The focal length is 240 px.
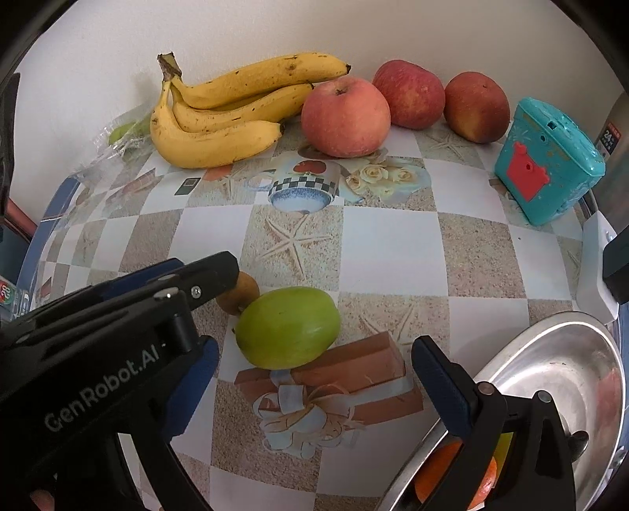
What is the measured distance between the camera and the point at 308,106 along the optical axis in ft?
0.501

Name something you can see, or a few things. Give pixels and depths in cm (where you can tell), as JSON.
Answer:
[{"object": "steel bowl", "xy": [550, 377]}, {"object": "teal box", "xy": [547, 161]}, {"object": "small brown fruit", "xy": [244, 293], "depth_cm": 13.0}, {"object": "table", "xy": [389, 252], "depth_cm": 14.3}, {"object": "green mango", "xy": [289, 326], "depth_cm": 9.9}]

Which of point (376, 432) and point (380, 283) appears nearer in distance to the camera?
point (376, 432)

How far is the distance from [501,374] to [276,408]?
11.8 cm

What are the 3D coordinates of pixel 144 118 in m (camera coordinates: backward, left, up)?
(-0.204, 0.215, 0.194)

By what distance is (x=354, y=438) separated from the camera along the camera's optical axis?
10.4cm

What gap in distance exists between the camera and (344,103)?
13.7 centimetres

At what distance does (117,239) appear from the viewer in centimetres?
18.6

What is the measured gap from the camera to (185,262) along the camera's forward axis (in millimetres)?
159

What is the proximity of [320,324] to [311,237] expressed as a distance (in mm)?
68

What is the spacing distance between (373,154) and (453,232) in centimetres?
9.2

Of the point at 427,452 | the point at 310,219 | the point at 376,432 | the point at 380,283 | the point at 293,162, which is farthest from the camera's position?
the point at 293,162

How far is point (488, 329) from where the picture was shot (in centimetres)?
11.4

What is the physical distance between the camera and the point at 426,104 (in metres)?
0.158

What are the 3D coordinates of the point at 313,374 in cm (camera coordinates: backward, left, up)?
(-12.1, 0.0, -5.6)

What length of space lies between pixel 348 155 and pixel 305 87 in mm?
90

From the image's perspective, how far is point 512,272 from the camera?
12.4 cm

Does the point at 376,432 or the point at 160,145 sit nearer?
the point at 376,432
